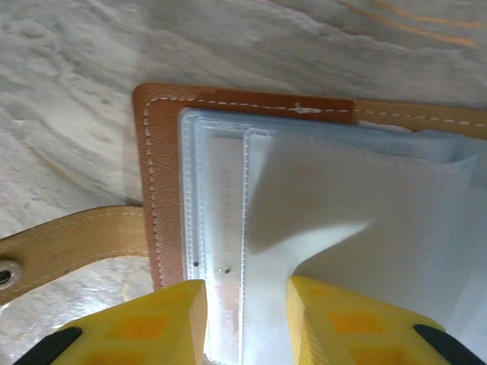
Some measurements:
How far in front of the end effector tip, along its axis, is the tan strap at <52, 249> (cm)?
1.3 cm
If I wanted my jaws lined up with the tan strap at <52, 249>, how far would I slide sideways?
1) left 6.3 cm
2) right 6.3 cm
1
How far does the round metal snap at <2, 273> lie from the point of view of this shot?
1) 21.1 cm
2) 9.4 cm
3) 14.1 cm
2
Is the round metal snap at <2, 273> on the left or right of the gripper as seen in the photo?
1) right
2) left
2
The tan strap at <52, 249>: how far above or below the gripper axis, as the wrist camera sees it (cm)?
up 0.6 cm
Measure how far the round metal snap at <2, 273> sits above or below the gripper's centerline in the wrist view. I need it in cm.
up 0.5 cm
